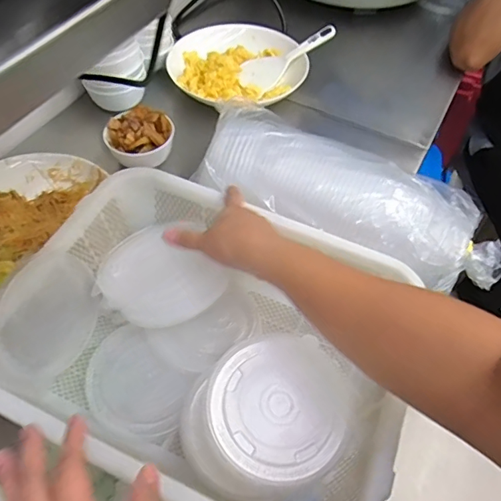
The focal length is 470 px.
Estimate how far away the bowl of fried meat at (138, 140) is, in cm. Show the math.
Endpoints: (102, 135), (174, 135)
Real size: about 11.3 cm
Size in pixels = 174 - 102 = 72 px
Depth = focal length * real size / size in pixels = 470 * 11.3 / 72 = 73.8 cm
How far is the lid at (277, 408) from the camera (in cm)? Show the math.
Endpoints: (280, 333), (279, 483)
Real size: about 14.1 cm
Size in pixels = sqrt((280 - 279)^2 + (483 - 333)^2) = 150 px
Depth = focal length * real size / size in pixels = 470 * 14.1 / 150 = 44.2 cm
